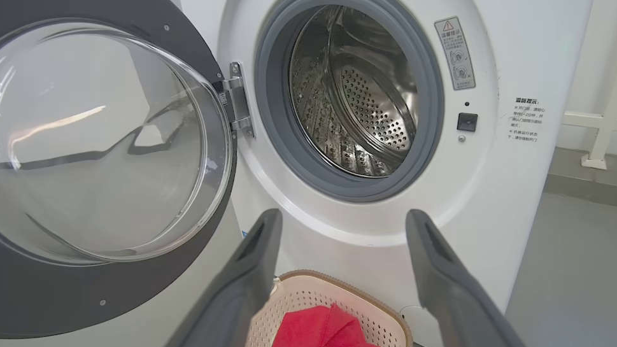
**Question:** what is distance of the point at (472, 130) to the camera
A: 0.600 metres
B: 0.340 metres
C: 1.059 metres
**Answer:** B

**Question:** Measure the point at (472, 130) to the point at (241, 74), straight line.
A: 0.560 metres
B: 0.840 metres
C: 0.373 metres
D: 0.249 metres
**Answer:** C

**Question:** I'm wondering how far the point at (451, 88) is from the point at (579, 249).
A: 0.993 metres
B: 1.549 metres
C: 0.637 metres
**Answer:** C

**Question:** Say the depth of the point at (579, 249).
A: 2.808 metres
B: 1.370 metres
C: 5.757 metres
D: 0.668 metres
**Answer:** D

